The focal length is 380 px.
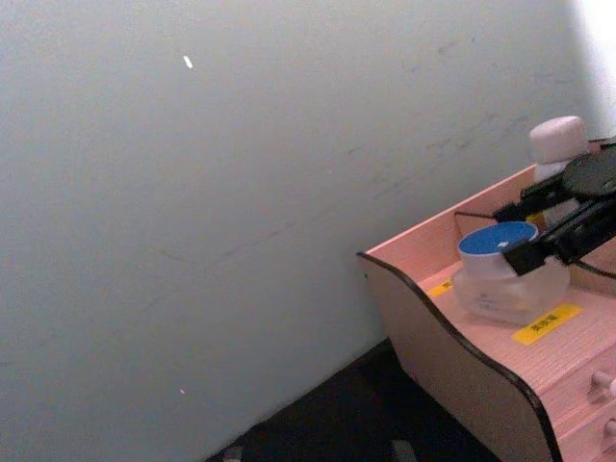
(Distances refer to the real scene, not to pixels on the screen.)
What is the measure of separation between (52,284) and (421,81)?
0.47 meters

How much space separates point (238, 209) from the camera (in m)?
0.42

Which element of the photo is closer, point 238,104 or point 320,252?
point 238,104

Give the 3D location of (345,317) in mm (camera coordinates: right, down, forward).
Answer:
(45, 117, 485)

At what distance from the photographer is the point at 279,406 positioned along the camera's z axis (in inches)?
18.77

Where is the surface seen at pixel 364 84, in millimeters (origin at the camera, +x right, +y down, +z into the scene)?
(64, -165, 442)

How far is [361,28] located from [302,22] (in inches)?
2.74

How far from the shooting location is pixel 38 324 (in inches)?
14.67

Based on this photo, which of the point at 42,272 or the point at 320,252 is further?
the point at 320,252

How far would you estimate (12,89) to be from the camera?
1.106ft

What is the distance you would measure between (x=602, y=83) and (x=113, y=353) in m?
0.76

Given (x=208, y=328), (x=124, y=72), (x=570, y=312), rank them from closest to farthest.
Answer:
(x=570, y=312)
(x=124, y=72)
(x=208, y=328)

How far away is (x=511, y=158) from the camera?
20.81 inches

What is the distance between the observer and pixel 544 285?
32.7 centimetres

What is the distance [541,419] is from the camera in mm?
242

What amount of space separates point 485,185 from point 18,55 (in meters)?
0.54

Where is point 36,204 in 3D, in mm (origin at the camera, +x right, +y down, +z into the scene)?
(-259, -20, 356)

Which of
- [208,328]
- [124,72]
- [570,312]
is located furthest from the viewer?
[208,328]

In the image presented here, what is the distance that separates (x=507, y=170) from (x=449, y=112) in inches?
4.98

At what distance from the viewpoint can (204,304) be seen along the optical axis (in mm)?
424

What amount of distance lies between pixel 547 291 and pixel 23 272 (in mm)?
485

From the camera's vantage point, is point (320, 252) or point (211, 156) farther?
point (320, 252)

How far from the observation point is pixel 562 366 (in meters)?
0.27
